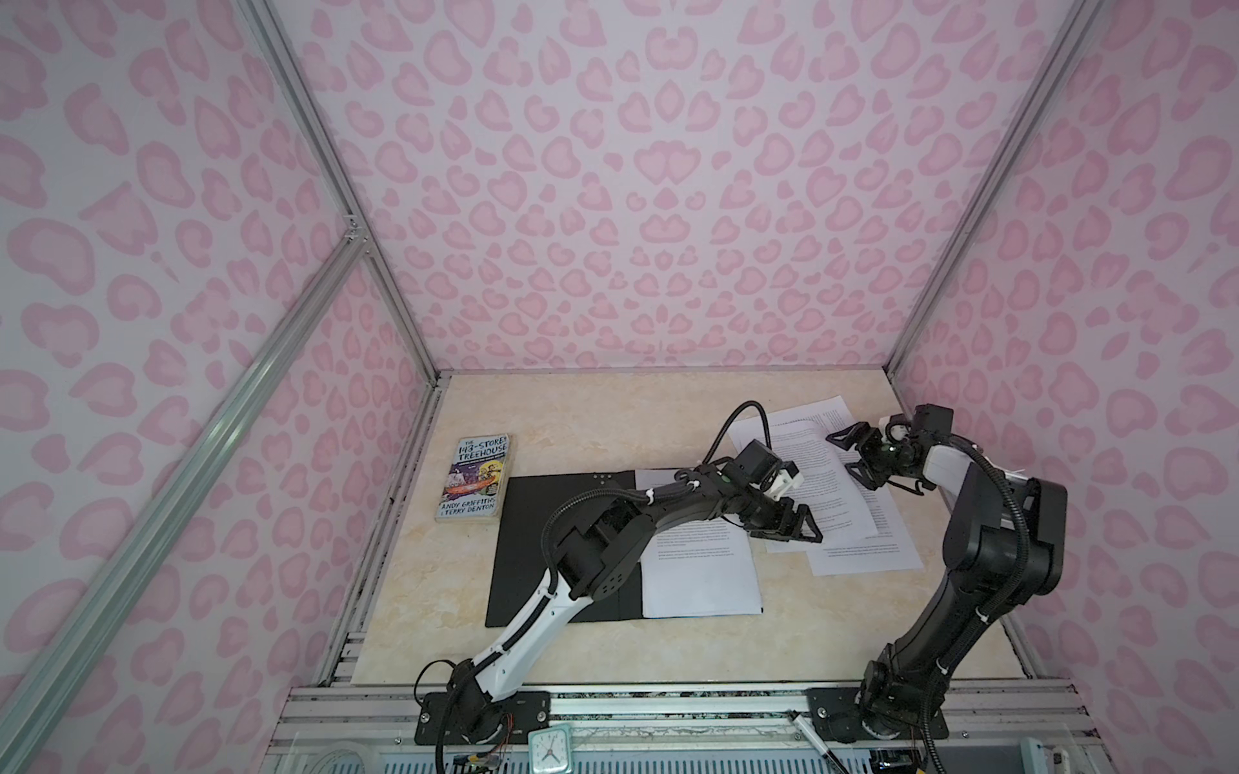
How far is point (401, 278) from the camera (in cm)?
105.8
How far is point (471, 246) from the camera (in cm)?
100.3
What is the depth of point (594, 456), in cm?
107.2
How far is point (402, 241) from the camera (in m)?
0.988
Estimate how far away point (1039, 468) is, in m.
0.840
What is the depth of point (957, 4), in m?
0.720
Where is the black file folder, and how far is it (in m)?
(526, 494), 1.037 m
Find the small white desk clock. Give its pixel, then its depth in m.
(548, 751), 0.698 m
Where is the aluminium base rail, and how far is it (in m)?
(345, 716), 0.763 m
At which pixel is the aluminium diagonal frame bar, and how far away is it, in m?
(193, 472), 0.578 m
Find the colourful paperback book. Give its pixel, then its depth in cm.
(473, 490), 98.7 cm
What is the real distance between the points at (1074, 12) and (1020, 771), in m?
1.119
